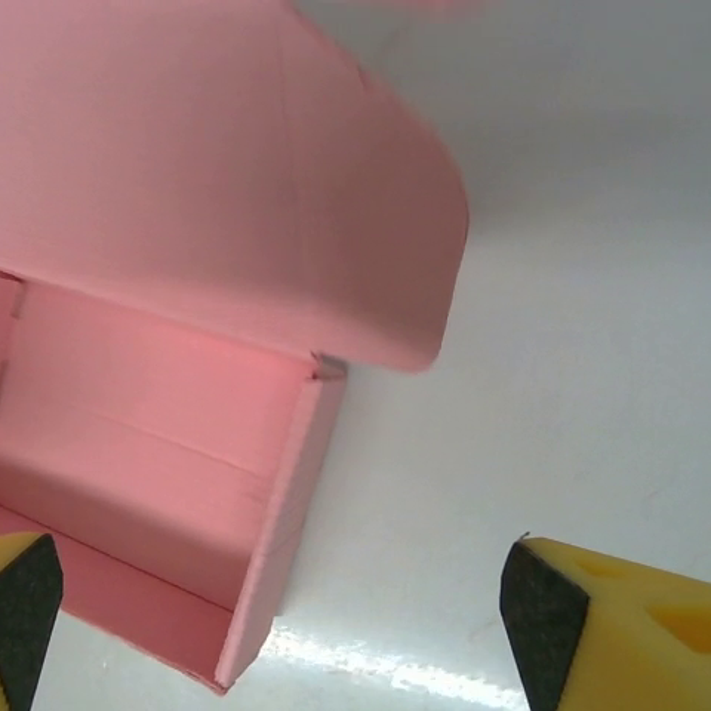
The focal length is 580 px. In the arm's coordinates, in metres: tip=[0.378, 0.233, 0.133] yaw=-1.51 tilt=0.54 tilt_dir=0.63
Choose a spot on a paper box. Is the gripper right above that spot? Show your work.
Paper box: at (70, 415)
Going straight down, the gripper lands at: (381, 445)
Offset right in the picture ≈ -0.132 m
Offset up in the picture ≈ 0.005 m
Picture right, in the arm's axes = (cos(yaw), sin(yaw)) = (cos(-1.51), sin(-1.51)) = (0.061, -0.998)
Picture up, in the arm's axes = (-sin(yaw), cos(yaw)) = (0.998, 0.061)
Move = offset right × picture right + offset up × picture up = -0.132 × (0.061, -0.998) + 0.005 × (0.998, 0.061) = (-0.003, 0.132) m
Goal = tip + move = (0.378, 0.233) + (-0.003, 0.132) = (0.375, 0.365) m
Distance to move = √((-0.003)² + 0.132²) = 0.132 m
Lined up (within 0.02 m)? 0.132 ≥ 0.02, so no
